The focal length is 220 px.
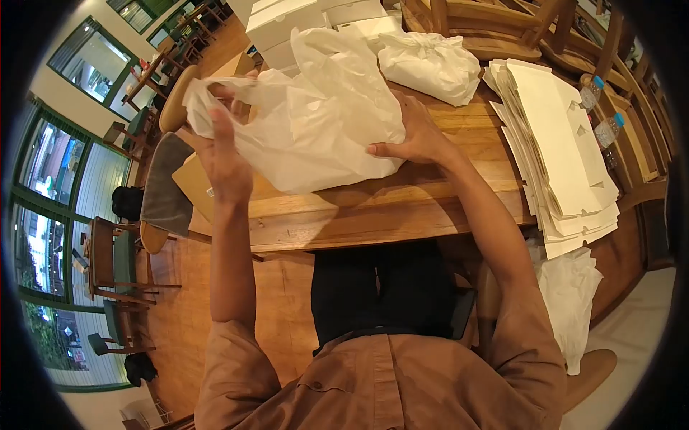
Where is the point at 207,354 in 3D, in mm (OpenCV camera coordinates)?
(-199, 205, 224)

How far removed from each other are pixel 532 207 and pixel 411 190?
0.787ft

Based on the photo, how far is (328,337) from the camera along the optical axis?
55.1cm

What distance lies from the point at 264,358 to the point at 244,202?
230 mm

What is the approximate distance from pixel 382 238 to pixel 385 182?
10.0 centimetres

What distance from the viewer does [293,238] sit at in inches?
15.90

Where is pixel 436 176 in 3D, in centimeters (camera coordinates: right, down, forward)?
(16.4, -6.6, 37.0)

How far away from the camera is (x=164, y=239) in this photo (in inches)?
23.24

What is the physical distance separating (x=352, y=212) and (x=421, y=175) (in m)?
0.141

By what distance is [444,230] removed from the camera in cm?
34.5

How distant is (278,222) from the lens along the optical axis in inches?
16.59

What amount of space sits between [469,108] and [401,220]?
297 mm

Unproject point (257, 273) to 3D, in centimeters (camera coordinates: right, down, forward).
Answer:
(-52.1, 36.4, 121.6)

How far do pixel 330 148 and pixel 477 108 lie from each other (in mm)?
370

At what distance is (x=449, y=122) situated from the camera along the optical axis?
0.392m

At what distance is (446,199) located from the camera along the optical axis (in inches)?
14.02

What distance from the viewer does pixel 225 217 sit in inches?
8.68

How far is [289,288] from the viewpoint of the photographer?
1145mm
